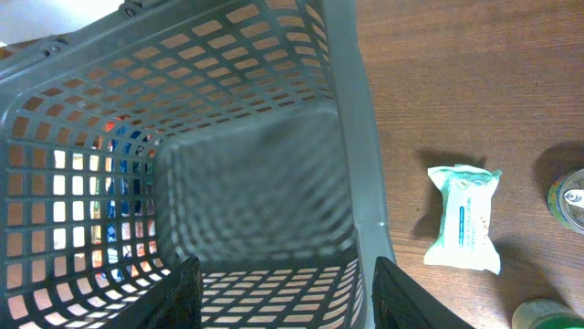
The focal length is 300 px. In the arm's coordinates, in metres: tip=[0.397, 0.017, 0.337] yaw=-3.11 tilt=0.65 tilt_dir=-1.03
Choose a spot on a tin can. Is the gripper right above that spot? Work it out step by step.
Tin can: pixel (567, 190)
Spot straight below the gripper: (377, 219)
Error right in the picture ≈ 0.201 m
Error up in the picture ≈ 0.037 m
Picture right, in the arm's axes = (cos(yaw), sin(yaw)) = (cos(-3.11), sin(-3.11)) = (-1.000, -0.032)
Picture up, in the arm's axes = (-sin(yaw), cos(yaw)) = (0.032, -1.000)
Move = error right × picture right + error up × picture up = 0.201 × (-1.000, -0.032) + 0.037 × (0.032, -1.000) = (-0.200, -0.043) m
Goal = tip + move = (0.397, 0.017) + (-0.200, -0.043) = (0.197, -0.026) m
Length of the move = √((-0.200)² + (-0.043)²) = 0.205 m
Lined up (within 0.02 m)? 0.205 ≥ 0.02, so no
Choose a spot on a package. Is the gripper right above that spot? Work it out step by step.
Package: pixel (463, 248)
Spot straight below the gripper: (377, 219)
Error right in the picture ≈ 0.098 m
Error up in the picture ≈ -0.029 m
Picture right, in the arm's axes = (cos(yaw), sin(yaw)) = (cos(-3.11), sin(-3.11)) = (-1.000, -0.032)
Picture up, in the arm's axes = (-sin(yaw), cos(yaw)) = (0.032, -1.000)
Move = error right × picture right + error up × picture up = 0.098 × (-1.000, -0.032) + (-0.029) × (0.032, -1.000) = (-0.099, 0.026) m
Goal = tip + move = (0.397, 0.017) + (-0.099, 0.026) = (0.298, 0.043) m
Length of the move = √((-0.099)² + 0.026²) = 0.102 m
Lined up (within 0.02 m)? 0.102 ≥ 0.02, so no
